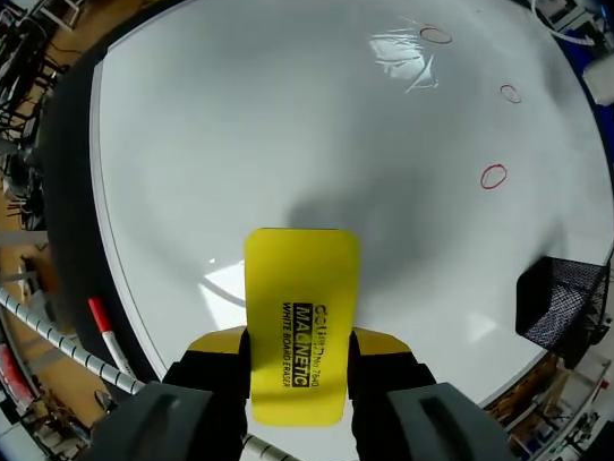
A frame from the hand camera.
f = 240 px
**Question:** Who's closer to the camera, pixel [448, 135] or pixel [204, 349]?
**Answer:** Pixel [204, 349].

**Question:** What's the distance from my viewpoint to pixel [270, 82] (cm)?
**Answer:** 16.1 cm.

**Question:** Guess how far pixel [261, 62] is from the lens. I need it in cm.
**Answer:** 16.0 cm.

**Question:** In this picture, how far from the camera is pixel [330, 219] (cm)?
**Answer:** 16.4 cm.

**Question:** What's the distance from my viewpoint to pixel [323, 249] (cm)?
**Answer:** 9.2 cm.

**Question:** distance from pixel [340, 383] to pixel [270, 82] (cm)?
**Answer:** 20.2 cm.

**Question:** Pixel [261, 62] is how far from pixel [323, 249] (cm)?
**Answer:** 16.7 cm.

